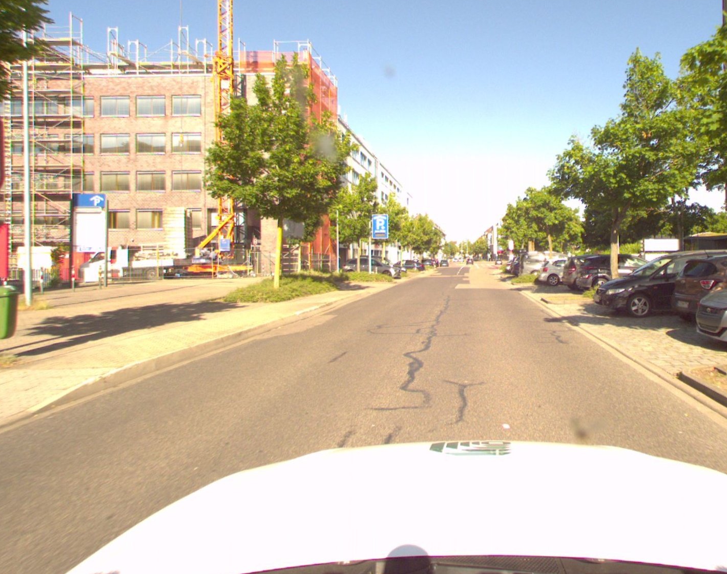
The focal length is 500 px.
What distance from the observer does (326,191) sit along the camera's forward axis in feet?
64.3

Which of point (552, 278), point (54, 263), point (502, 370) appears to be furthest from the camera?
point (54, 263)

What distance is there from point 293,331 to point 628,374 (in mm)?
7348

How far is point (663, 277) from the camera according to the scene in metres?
11.0

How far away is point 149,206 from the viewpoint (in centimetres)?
4527

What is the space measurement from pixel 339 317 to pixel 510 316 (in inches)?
178

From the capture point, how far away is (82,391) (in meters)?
6.71

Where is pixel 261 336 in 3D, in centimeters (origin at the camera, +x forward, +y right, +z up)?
(1091, -195, -98)

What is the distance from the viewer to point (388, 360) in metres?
7.47

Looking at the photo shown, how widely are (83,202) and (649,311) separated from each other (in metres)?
24.6

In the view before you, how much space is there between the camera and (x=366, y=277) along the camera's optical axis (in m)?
31.9

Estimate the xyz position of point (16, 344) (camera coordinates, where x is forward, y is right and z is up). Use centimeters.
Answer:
(958, -550, -89)

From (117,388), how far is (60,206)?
151 feet

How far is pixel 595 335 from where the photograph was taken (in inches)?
360

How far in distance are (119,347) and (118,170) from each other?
4117 cm

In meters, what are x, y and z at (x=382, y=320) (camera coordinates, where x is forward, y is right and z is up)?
(12.31, 0.56, -0.80)

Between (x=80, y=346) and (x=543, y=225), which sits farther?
(x=543, y=225)

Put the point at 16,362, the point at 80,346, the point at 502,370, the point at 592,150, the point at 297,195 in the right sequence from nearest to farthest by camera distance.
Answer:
1. the point at 502,370
2. the point at 16,362
3. the point at 80,346
4. the point at 592,150
5. the point at 297,195

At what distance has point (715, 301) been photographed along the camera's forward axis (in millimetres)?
7055

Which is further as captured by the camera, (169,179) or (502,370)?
(169,179)

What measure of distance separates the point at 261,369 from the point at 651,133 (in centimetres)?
1200

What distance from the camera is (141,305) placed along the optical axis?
16.5 meters

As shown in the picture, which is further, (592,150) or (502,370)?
(592,150)
